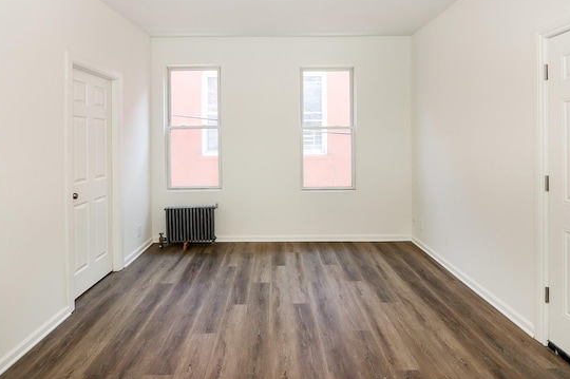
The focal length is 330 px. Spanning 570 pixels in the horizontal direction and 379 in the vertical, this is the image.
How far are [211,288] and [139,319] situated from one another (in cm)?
72

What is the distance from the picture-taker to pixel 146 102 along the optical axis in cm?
442

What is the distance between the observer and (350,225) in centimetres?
477

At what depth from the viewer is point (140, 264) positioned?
3.96 meters

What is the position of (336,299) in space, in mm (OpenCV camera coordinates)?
(463, 983, 3014)

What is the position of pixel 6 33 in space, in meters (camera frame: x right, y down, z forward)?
(-1.78, -1.00, 2.12)

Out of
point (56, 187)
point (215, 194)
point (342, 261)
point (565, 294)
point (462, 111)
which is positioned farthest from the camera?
point (215, 194)

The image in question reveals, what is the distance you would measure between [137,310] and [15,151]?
4.99ft

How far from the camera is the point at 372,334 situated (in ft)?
8.01

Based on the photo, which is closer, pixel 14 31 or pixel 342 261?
pixel 14 31

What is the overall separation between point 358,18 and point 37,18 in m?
3.10

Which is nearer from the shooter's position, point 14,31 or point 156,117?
point 14,31

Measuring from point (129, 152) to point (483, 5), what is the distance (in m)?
3.96

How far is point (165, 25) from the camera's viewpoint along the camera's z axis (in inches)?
160

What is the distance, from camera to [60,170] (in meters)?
2.68

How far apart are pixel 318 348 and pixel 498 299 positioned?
1.65 meters

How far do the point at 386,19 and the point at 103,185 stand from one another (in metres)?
3.71

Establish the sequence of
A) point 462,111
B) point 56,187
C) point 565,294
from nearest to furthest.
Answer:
1. point 565,294
2. point 56,187
3. point 462,111

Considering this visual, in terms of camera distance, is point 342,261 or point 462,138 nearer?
point 462,138

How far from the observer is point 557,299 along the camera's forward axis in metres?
2.19

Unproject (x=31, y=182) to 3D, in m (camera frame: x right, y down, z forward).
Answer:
(-1.78, -0.06, 2.37)

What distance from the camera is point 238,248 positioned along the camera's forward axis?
4.53m

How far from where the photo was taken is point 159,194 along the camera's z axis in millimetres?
4735
